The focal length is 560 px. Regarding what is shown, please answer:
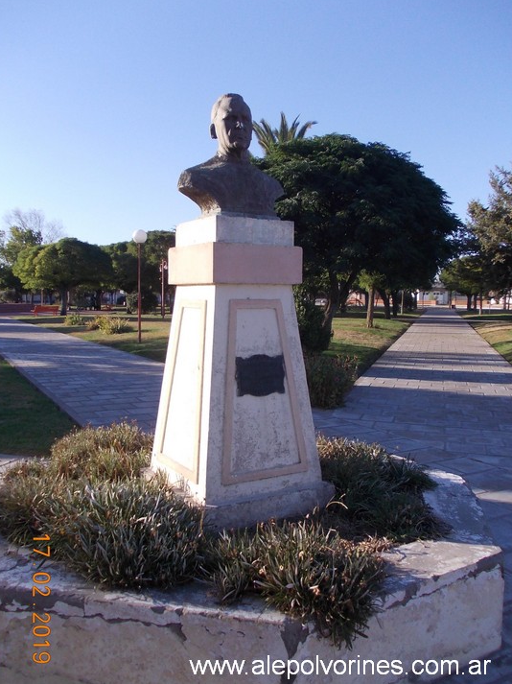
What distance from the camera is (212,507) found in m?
3.25

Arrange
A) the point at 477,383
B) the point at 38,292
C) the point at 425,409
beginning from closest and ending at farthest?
1. the point at 425,409
2. the point at 477,383
3. the point at 38,292

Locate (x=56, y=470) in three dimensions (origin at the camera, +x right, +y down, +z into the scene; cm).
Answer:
(-144, 92, 401)

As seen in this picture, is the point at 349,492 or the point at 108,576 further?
the point at 349,492

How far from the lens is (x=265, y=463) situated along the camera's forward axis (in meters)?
3.48

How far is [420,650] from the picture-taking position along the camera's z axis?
273cm

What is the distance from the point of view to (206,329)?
338 cm

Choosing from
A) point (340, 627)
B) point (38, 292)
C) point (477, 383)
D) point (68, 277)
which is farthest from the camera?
point (38, 292)

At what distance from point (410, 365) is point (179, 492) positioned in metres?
12.9

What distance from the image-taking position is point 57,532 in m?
2.95

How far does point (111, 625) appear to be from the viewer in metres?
2.45

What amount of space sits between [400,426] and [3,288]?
61.1 m

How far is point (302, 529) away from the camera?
2.87 m

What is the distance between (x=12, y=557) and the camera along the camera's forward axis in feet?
9.35

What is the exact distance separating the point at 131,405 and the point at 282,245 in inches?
229

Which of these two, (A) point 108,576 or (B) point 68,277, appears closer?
(A) point 108,576

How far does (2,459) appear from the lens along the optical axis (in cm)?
565

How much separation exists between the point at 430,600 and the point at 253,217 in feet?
7.71

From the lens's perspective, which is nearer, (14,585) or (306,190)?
(14,585)

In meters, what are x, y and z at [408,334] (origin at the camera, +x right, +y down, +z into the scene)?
(7.64, -0.39, 27.85)

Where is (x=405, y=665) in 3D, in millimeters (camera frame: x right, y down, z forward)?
(708, 1534, 2672)

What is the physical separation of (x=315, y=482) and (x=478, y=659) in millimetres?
1310

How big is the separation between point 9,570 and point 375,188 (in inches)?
525
